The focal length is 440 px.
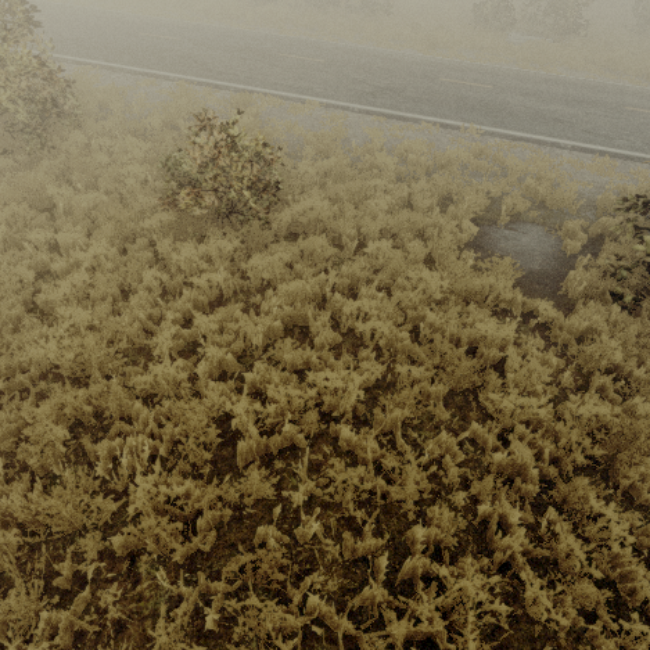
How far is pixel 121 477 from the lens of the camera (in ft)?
15.3

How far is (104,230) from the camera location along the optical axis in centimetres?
691

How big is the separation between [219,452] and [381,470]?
1.81 metres

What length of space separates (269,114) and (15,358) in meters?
9.30

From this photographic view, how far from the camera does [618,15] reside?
89.8ft

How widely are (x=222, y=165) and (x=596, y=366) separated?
6307 mm

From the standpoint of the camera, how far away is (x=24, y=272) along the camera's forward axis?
619cm

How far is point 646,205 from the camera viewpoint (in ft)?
23.0

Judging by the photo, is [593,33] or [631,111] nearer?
[631,111]

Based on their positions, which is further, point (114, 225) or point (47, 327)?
point (114, 225)

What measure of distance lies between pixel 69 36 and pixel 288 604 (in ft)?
63.3

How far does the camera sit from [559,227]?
9.13 m

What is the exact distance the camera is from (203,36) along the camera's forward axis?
53.6 ft

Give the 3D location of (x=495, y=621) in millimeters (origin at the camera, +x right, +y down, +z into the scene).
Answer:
(1411, 2439, 4027)

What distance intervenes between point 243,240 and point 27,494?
5.03m

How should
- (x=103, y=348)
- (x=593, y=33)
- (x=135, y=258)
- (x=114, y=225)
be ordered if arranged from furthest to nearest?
1. (x=593, y=33)
2. (x=114, y=225)
3. (x=135, y=258)
4. (x=103, y=348)

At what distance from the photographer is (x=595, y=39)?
2143 centimetres

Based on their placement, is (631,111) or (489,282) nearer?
(489,282)

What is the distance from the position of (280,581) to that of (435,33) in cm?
2137

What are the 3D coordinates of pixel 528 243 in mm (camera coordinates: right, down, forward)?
(3996, -1644, 8715)

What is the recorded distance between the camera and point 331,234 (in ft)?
25.5

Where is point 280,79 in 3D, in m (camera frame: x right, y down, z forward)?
(-1.43, -7.87, 13.39)

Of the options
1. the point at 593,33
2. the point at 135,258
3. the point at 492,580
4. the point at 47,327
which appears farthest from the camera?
the point at 593,33
